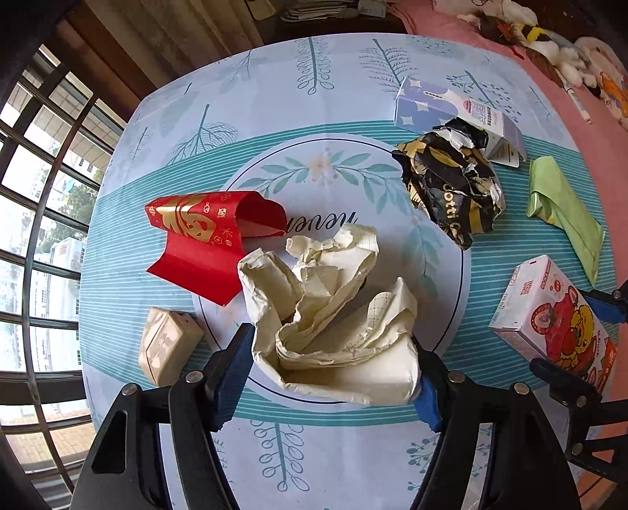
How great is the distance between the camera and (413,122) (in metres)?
0.181

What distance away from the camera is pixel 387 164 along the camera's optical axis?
0.616 feet

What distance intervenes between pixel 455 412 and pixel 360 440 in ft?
0.402

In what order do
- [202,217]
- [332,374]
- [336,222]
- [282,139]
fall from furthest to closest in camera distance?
[282,139]
[336,222]
[202,217]
[332,374]

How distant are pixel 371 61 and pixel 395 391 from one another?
13.59 inches

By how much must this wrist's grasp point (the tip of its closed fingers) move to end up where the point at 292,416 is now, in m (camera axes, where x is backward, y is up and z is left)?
(-0.027, -0.079, 0.023)

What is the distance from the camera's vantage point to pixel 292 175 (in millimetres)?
199

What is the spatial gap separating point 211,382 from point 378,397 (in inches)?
2.62

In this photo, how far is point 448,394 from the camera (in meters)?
0.070

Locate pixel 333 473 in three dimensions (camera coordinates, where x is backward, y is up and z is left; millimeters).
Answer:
(-141, -166, -8)

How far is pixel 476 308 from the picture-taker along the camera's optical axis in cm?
15.3

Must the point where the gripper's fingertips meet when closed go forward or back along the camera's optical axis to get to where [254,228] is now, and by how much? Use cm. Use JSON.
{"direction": "forward", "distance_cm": 3.5}

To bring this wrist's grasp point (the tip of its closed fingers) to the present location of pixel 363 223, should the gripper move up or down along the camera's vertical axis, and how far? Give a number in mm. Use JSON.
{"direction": "up", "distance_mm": 67}

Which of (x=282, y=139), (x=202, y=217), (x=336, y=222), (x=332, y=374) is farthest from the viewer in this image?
(x=282, y=139)

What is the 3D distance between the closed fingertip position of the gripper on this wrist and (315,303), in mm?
20

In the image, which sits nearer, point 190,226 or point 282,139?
point 190,226

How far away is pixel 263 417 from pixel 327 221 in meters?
0.163

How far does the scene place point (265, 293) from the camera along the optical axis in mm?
115

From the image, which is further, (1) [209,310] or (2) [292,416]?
(1) [209,310]

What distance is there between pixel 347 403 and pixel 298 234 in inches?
5.20

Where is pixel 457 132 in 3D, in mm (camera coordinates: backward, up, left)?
(-120, 84, -85)

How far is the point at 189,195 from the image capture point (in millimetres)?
154

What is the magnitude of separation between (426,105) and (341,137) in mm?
84

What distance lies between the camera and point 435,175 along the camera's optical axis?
130mm

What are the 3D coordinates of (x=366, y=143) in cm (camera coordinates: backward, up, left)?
(-19.5, 10.8, -3.8)

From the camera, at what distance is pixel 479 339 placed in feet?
0.486

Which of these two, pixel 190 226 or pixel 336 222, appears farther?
pixel 336 222
